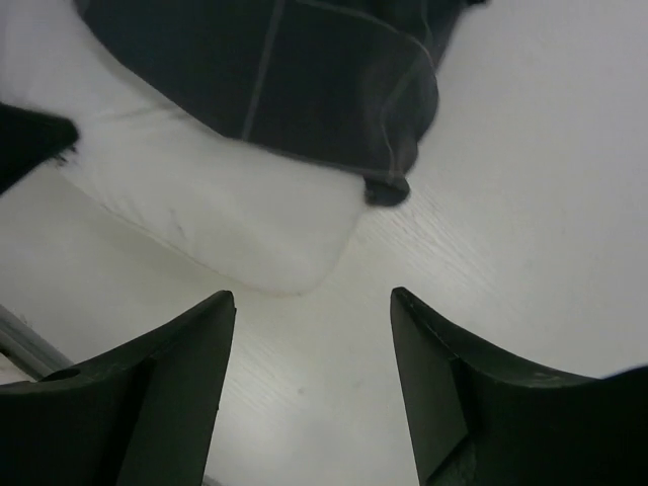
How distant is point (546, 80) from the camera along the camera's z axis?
0.364 metres

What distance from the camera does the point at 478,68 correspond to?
36.0 cm

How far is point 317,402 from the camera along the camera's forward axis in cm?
37.0

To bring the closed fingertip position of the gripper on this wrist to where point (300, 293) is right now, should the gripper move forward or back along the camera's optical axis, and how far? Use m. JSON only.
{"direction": "forward", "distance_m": 0.213}

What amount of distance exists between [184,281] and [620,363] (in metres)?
0.421

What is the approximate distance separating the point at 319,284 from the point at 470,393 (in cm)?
29.7

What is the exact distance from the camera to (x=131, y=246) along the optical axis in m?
0.351

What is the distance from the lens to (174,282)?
0.355 meters

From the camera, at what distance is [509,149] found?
36.5cm

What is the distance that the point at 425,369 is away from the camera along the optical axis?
0.322 ft

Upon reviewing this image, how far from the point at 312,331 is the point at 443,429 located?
287 millimetres

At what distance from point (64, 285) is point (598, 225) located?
0.492m

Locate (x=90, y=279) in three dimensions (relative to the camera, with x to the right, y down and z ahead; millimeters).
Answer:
(-205, 31, 350)

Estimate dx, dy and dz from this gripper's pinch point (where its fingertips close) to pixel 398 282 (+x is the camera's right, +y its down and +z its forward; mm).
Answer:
(73, 16, 219)

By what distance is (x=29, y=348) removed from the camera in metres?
0.351

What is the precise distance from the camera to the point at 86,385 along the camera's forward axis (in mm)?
66

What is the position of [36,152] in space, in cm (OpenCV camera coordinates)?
(-15.8, -5.1, 21.9)

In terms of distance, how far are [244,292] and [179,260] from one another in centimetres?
6.3

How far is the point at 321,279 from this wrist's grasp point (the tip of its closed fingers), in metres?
0.213

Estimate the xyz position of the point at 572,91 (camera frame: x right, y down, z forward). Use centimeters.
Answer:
(23.0, -14.1, 36.6)

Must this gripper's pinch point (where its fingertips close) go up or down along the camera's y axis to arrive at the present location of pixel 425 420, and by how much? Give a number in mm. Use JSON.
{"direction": "down", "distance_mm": 25}

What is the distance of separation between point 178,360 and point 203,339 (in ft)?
0.058
